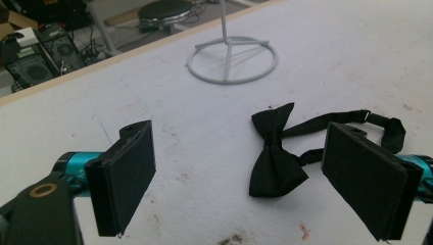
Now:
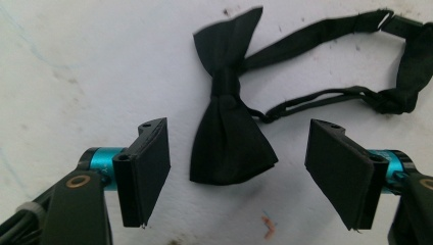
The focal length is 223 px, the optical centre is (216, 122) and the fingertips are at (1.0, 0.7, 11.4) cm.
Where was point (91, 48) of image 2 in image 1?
[187, 119]
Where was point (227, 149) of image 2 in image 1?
[275, 175]
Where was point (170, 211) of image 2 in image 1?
[234, 215]
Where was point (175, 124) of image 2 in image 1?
[239, 163]
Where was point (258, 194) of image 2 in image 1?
[296, 209]
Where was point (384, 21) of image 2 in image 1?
[367, 117]
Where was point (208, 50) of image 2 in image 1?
[262, 122]
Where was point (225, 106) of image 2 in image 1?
[273, 149]
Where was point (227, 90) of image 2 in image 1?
[274, 141]
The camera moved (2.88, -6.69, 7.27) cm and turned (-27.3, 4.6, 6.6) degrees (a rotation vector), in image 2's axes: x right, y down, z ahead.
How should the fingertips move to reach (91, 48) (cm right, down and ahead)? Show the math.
Same point in image 1: (187, 119)
Lens distortion: small
With the camera's turn undone = (187, 119) rotated by (27.3, -4.6, -6.6) degrees = (156, 8)
Disparity in x = 156 - 91 = 65 px
Pixels from centre = 156 - 216 = -60 px
Depth = (focal length · move right - pixels from centre · move ahead) / disparity = (223 · 2.88 - (-60) · 7.27) / 65 = (642.24 - (-436.2)) / 65 = 1078.44 / 65 = 16.6 cm
Right of the camera = (x - centre x) · depth / focal length = (91 - 216) · 16.6 / 223 = -9.3 cm
Down from the camera = (y - centre y) · depth / focal length = (48 - 122) · 16.6 / 223 = -5.5 cm
Offset = (right, down, depth) - fingertips = (-9.3, -5.5, 16.6) - (1.0, 0.7, 11.4) = (-10.3, -6.2, 5.2) cm
Would the fingertips close on that exact spot? no
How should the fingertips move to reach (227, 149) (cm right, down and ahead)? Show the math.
Same point in image 1: (275, 175)
Lens distortion: small
With the camera's turn undone = (275, 175) rotated by (27.3, -4.6, -6.6) degrees = (256, 61)
Disparity in y = 61 - 149 = -88 px
Pixels from centre = 61 - 122 = -61 px
Depth = (focal length · move down - pixels from centre · move ahead) / disparity = (223 · (-6.69) - (-61) · 7.27) / (-88) = (-1491.87 - (-443.47)) / (-88) = -1048.4 / (-88) = 11.9 cm
Right of the camera = (x - centre x) · depth / focal length = (227 - 216) · 11.9 / 223 = 0.6 cm
Down from the camera = (y - centre y) · depth / focal length = (149 - 122) · 11.9 / 223 = 1.4 cm
Offset = (right, down, depth) - fingertips = (0.6, 1.4, 11.9) - (1.0, 0.7, 11.4) = (-0.4, 0.7, 0.5) cm
Would the fingertips close on that exact spot? yes
